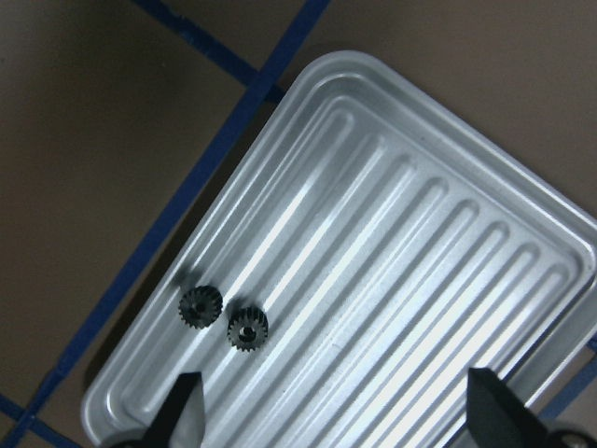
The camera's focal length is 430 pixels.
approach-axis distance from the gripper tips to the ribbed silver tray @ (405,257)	76 mm
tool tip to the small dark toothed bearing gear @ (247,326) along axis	70 mm
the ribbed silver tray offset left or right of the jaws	44 mm right
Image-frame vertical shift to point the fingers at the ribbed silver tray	up
